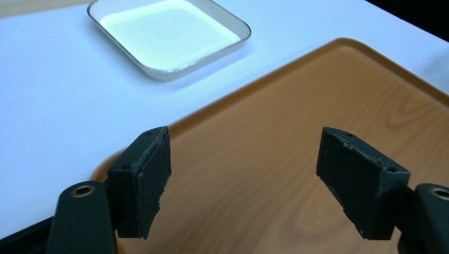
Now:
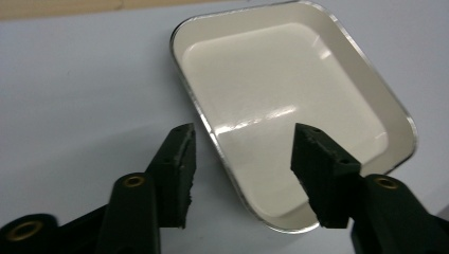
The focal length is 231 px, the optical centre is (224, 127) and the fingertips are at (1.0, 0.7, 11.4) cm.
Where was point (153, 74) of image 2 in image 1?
[83, 31]
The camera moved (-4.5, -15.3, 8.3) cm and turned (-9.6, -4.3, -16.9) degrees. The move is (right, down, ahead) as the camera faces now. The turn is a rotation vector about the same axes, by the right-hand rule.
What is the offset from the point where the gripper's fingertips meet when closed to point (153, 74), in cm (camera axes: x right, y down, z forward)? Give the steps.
Same point in image 1: (83, 31)
Lens distortion: small
Corrected for the turn = (83, 31) rotated by (9.6, 4.3, 16.9) degrees = (134, -51)
Disparity in y = -51 - 74 = -125 px
Pixels from centre = -51 - 127 = -178 px
Depth = (focal length × move down - pixels from centre × move ahead) / disparity = (231 × (-15.3) - (-178) × 8.3) / (-125) = (-3534.3 - (-1477.4)) / (-125) = -2056.9 / (-125) = 16.5 cm
Right of the camera = (x - centre x) × depth / focal length = (153 - 224) × 16.5 / 231 = -5.1 cm
Down from the camera = (y - centre y) × depth / focal length = (74 - 127) × 16.5 / 231 = -3.8 cm
From the fingertips = (right, down, depth) - fingertips = (-5.1, -3.8, 16.5) - (1.0, 0.7, 11.4) = (-6.1, -4.5, 5.1) cm
Between the fingers? no
